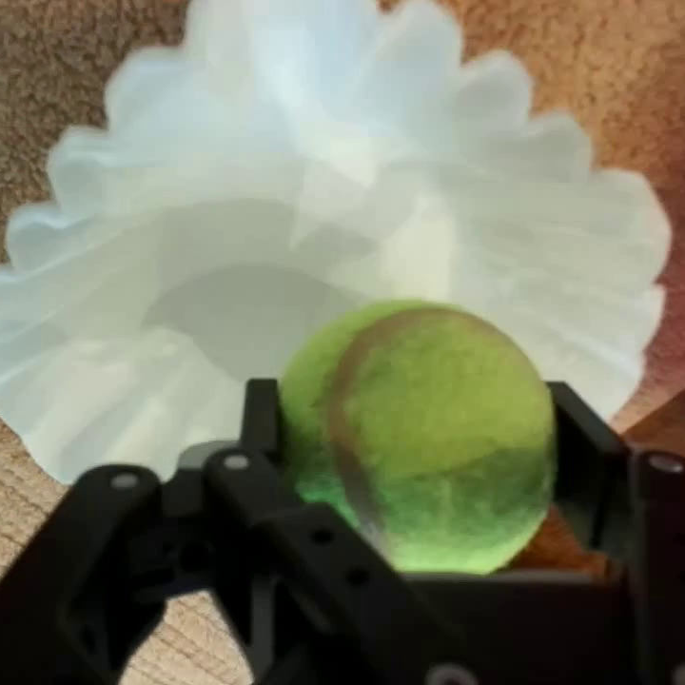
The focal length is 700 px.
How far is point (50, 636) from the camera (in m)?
0.083
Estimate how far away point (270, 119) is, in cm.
15.1
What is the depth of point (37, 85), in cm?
18.0
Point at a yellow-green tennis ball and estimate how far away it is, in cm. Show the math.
Position in the image: (430, 427)
Edges: (286, 432), (554, 440)
Size in pixels = √((554 - 286)² + (440 - 432)²) = 268 px
Physical size ≈ 5.4 cm
Distance = focal length × physical size / size in pixels = 700 × 5.4 / 268 = 14.1 cm
